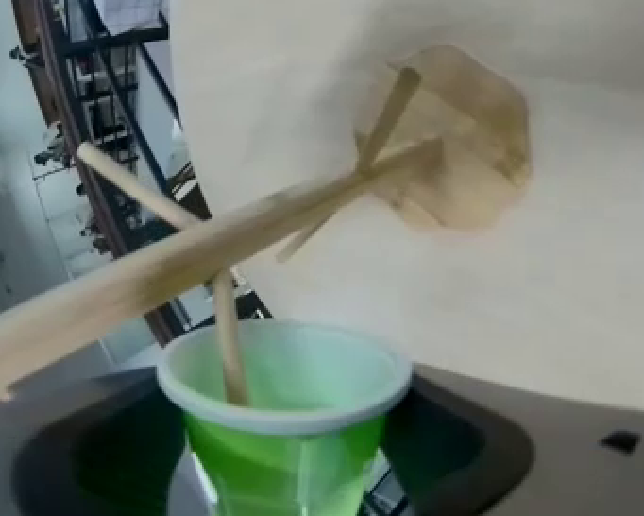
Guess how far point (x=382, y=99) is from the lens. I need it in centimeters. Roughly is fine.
24

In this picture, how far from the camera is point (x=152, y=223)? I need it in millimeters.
5015

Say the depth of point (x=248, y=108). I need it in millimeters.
372

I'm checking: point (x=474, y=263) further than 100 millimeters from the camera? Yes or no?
Yes

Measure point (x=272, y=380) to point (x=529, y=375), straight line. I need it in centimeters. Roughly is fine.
30

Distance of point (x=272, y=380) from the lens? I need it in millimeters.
105

